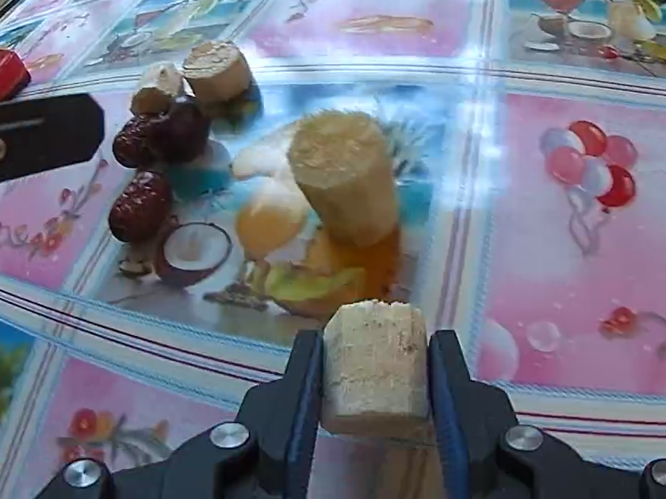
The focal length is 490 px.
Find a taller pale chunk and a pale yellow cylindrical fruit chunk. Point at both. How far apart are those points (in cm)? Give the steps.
Taller pale chunk: at (347, 178), depth ≈ 13.4 cm
Pale yellow cylindrical fruit chunk: at (377, 376), depth ≈ 10.5 cm
Difference in the image plane ≈ 4.7 cm
Depth difference = 13.4 − 10.5 = 2.9 cm
Distance = √(difference in the image plane² + depth difference²) = √(4.7² + 2.9²) = 5.5 cm
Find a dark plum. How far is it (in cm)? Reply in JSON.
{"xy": [185, 131], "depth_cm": 18.4}
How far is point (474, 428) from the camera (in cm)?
8.0
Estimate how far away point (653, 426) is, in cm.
10.7
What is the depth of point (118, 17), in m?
0.32
